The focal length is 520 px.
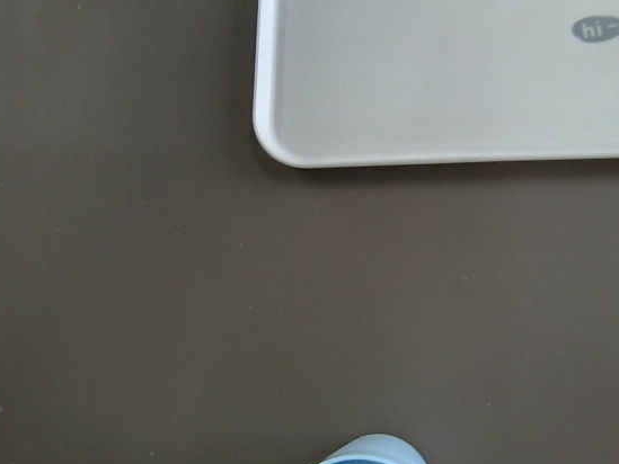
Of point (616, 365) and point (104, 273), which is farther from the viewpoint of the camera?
point (104, 273)

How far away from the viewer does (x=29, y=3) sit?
0.39 m

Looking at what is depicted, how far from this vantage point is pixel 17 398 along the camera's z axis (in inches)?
13.46

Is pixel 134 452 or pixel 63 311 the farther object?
pixel 63 311

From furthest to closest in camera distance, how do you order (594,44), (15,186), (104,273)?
1. (15,186)
2. (104,273)
3. (594,44)

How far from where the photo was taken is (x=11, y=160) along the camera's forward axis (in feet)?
1.21

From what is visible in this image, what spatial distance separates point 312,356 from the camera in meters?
0.30

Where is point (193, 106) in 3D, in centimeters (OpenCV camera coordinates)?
(-7.6, -8.2, 34.4)

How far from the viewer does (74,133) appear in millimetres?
361

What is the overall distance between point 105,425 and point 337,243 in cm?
18.2

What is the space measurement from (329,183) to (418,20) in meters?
0.11

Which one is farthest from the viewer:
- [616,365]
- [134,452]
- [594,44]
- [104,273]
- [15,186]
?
[15,186]

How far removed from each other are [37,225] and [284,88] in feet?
0.62

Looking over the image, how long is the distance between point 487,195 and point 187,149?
0.19 m

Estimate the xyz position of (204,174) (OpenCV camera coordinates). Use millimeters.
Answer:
(-67, -37, 336)

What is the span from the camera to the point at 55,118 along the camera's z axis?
1.202ft

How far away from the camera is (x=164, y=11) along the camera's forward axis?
1.179ft

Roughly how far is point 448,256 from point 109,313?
0.699ft

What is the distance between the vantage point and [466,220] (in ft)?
0.97

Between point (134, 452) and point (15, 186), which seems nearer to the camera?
point (134, 452)

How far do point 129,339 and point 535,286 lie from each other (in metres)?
0.24

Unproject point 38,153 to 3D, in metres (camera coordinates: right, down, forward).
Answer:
(-0.185, -0.054, 0.365)

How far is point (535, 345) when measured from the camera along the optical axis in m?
0.28
